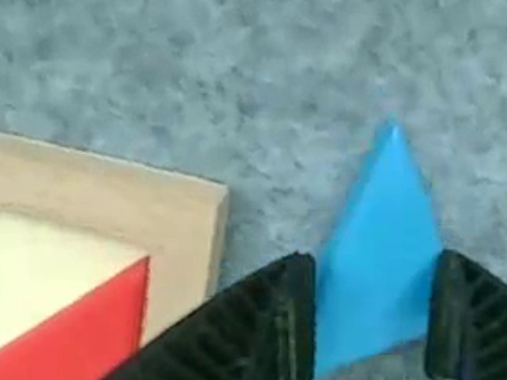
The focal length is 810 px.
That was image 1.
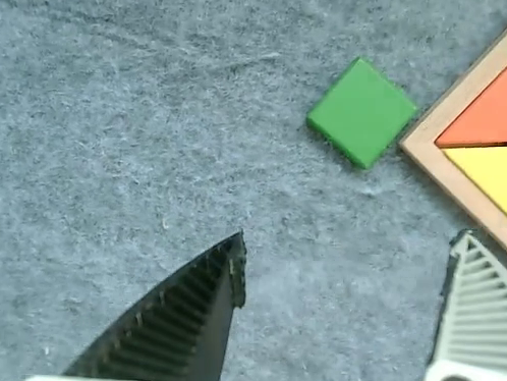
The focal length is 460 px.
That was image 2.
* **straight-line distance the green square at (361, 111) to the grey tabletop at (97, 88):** 118 mm.
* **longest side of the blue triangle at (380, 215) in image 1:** 37 mm.
